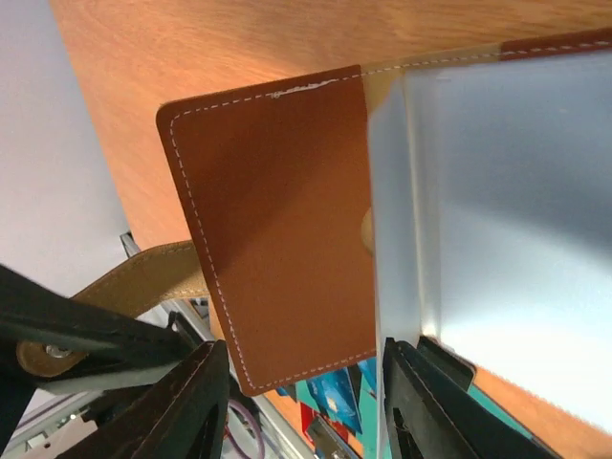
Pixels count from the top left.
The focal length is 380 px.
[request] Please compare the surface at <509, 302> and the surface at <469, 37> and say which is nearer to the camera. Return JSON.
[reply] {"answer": "surface at <469, 37>"}
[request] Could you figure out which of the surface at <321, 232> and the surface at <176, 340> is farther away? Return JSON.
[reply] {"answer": "surface at <321, 232>"}
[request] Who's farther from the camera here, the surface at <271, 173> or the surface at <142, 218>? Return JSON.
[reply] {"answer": "surface at <142, 218>"}
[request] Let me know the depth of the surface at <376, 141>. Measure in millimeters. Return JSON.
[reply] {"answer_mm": 112}
